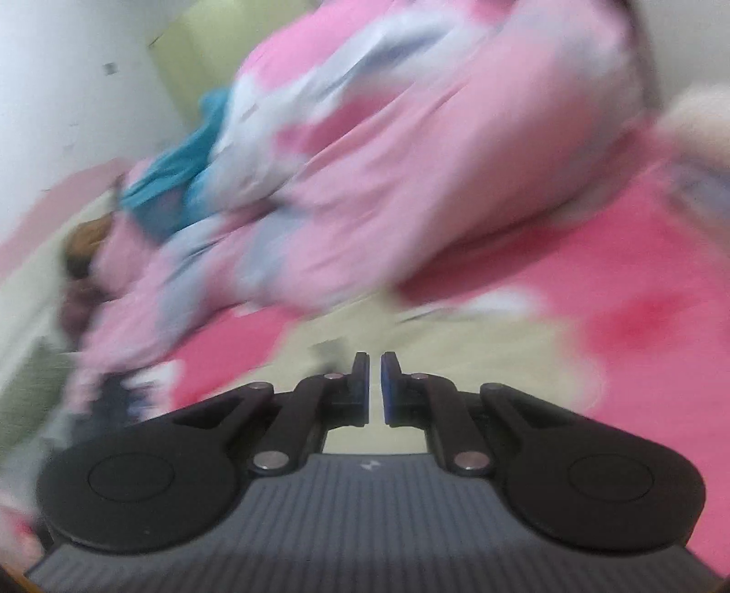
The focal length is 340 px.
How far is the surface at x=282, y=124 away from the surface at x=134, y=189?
0.440 m
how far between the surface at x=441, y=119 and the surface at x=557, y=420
0.398 m
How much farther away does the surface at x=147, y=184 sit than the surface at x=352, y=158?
0.171 m
